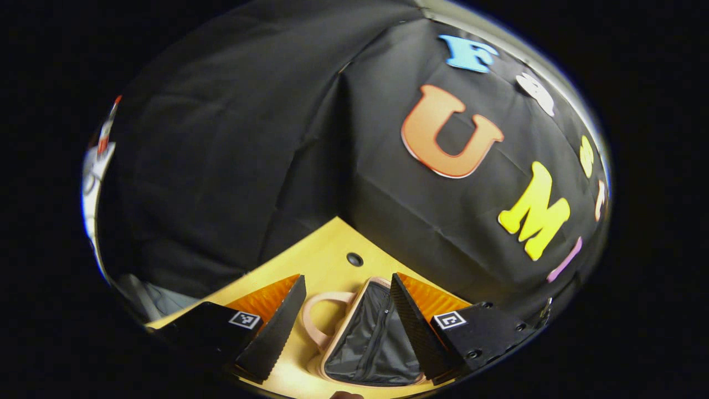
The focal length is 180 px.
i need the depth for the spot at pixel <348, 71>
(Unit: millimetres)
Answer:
Approximately 405 millimeters
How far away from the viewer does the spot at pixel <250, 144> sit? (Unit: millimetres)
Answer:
Approximately 382 millimeters
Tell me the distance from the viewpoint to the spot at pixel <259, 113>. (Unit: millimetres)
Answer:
Approximately 345 millimeters
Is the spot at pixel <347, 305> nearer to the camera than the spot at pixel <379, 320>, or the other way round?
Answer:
The spot at pixel <379, 320>
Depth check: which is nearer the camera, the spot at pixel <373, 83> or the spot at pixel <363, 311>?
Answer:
The spot at pixel <363, 311>
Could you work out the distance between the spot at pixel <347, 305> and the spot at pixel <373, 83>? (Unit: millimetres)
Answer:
Approximately 621 millimeters
